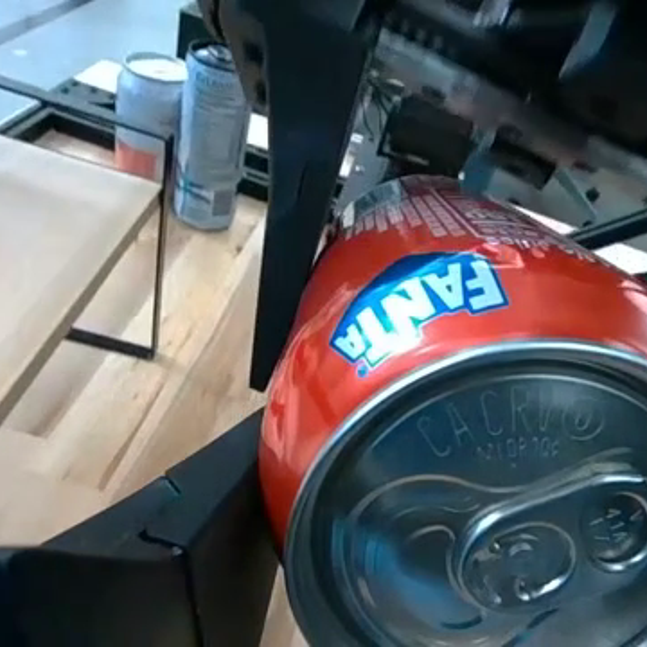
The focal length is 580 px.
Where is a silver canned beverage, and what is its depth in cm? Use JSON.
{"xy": [216, 110], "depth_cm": 47.1}
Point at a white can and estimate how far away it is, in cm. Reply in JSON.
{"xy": [153, 74], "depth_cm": 48.5}
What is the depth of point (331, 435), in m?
0.07
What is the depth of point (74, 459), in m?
0.36
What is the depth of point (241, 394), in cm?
43.3
